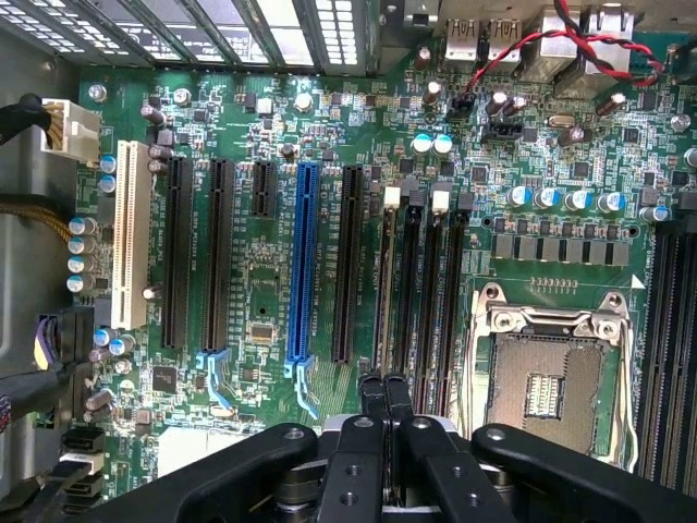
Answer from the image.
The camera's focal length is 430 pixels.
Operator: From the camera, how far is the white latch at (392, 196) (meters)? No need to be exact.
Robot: Roughly 0.18 meters.
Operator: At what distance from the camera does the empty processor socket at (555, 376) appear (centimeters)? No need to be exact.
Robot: Roughly 20 centimeters.
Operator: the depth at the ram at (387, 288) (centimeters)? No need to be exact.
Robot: Roughly 20 centimeters.
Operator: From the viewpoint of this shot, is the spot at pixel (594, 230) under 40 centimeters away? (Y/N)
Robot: Y.
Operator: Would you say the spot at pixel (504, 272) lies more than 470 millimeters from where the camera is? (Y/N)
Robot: N.
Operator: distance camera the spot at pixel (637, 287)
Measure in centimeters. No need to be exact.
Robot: Roughly 19 centimeters.
